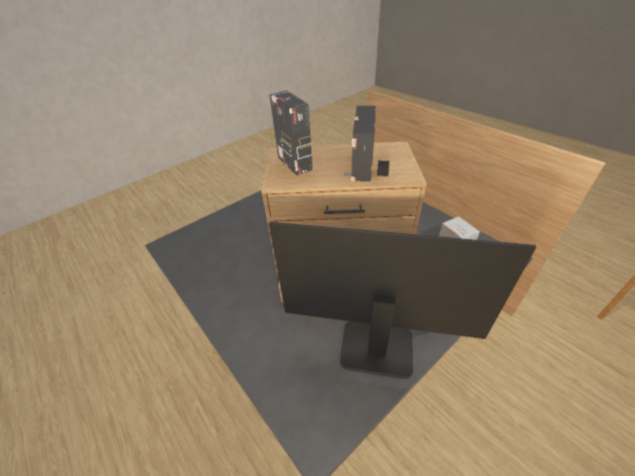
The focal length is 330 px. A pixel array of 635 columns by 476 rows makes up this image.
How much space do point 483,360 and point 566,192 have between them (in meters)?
0.90

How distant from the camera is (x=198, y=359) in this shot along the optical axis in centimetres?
178.4

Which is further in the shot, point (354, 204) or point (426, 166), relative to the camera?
point (426, 166)

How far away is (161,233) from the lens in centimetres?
258.1

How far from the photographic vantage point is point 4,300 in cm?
214.7

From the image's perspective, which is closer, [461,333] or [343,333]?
[461,333]

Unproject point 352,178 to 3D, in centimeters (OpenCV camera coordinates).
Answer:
(10.6, -17.7, 99.2)

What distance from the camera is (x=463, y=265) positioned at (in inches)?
29.32

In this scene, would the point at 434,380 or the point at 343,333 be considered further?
the point at 434,380

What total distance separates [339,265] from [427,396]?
1.14 metres

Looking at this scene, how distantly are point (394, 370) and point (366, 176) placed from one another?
586 mm

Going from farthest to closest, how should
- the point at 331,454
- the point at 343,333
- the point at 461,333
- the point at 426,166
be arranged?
1. the point at 426,166
2. the point at 343,333
3. the point at 461,333
4. the point at 331,454

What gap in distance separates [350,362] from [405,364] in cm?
16.5

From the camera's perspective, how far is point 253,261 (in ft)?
4.49

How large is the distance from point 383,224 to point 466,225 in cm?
50.3

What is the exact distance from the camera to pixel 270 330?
1.12 meters

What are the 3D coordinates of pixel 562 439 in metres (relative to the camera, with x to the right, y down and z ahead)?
(1.058, 0.874, 1.433)

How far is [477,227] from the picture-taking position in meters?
1.79

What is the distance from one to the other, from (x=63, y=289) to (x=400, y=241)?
7.871 feet

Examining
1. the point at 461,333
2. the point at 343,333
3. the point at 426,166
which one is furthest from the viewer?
the point at 426,166

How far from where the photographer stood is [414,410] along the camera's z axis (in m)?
1.55

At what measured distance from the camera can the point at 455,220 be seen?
1385 mm

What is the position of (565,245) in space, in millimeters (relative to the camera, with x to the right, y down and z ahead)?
(1715, 52, 2294)
